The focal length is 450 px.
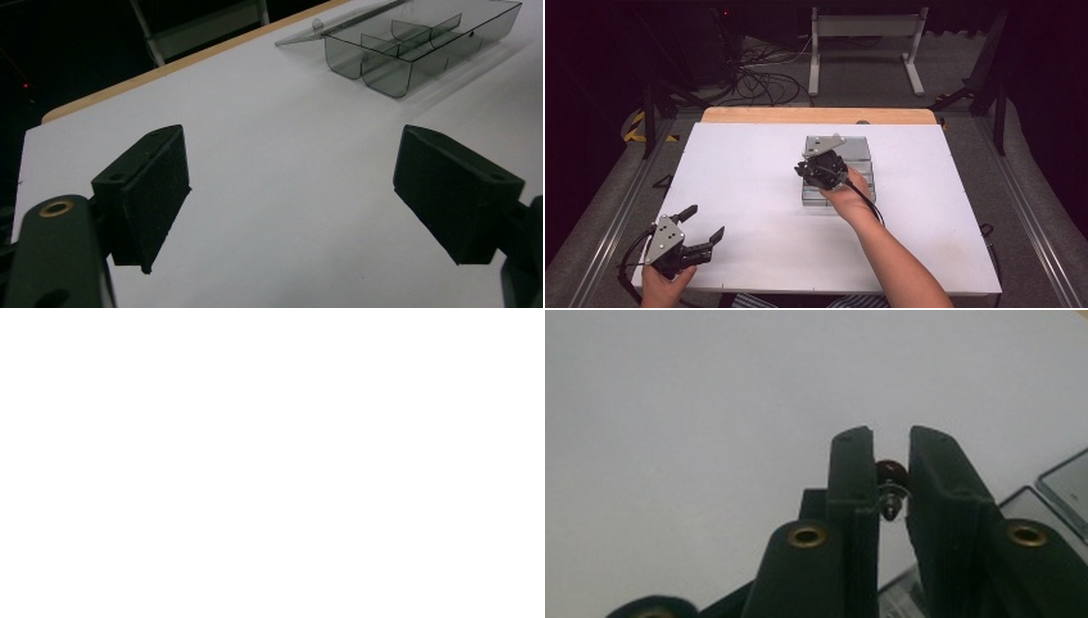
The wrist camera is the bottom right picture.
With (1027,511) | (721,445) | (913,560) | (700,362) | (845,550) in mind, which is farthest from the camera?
(700,362)

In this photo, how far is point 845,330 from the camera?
31.2 cm

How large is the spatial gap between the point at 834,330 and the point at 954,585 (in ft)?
0.855

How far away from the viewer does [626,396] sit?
0.277m

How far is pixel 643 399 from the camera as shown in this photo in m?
0.275

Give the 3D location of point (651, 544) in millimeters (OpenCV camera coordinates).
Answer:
(-80, 39, 225)

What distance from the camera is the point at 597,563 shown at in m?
0.220

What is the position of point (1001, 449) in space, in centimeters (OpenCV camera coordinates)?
(10.8, -0.8, 25.6)

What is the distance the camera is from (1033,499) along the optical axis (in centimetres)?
18.8

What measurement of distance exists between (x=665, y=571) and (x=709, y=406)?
0.333 feet

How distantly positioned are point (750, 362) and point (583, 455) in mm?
112

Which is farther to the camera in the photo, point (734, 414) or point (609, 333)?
point (609, 333)

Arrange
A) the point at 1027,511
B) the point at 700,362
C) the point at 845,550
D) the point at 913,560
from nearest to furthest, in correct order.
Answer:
the point at 845,550, the point at 1027,511, the point at 913,560, the point at 700,362

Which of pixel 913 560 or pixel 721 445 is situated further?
pixel 721 445

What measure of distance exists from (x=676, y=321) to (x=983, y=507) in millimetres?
292

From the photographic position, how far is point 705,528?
0.230 meters

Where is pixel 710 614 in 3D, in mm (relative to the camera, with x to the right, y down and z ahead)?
(-15, 21, 65)

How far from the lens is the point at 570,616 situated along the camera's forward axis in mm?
206

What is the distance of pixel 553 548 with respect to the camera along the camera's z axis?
22.4 centimetres

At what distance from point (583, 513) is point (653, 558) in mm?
47

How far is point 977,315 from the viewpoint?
32.0cm

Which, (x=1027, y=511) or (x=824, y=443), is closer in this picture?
(x=1027, y=511)

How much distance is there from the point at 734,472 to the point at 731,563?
0.168 ft
